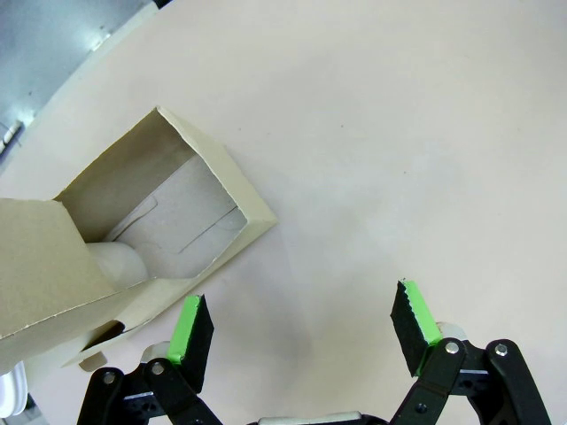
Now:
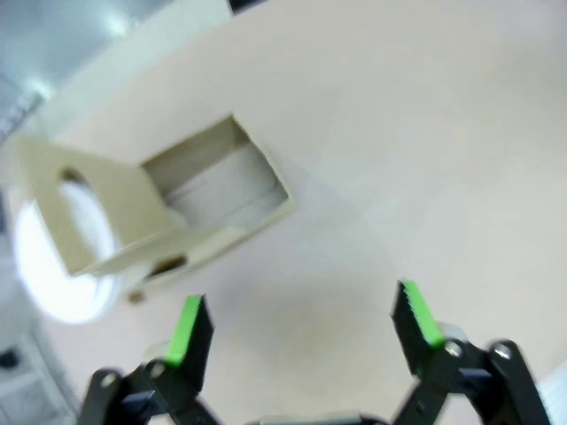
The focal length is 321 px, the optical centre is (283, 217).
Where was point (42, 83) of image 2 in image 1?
[22, 112]
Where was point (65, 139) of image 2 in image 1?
[9, 171]
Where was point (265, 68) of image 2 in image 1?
[217, 46]
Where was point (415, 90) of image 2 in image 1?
[417, 48]
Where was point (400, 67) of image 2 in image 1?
[392, 22]
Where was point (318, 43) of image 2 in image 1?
[281, 6]
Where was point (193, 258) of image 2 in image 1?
[133, 319]
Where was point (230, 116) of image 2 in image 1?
[157, 112]
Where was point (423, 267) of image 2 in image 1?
[455, 284]
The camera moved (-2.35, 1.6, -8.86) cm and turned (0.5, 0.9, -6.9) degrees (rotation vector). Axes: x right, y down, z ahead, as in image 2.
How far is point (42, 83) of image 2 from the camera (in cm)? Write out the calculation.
In image 1: (22, 112)
Lens distortion: too large to triangulate
Depth by eye ≈ 146.8 cm
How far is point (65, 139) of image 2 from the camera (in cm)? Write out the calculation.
In image 1: (9, 171)
Lens distortion: too large to triangulate
Depth by eye ≈ 37.2 cm
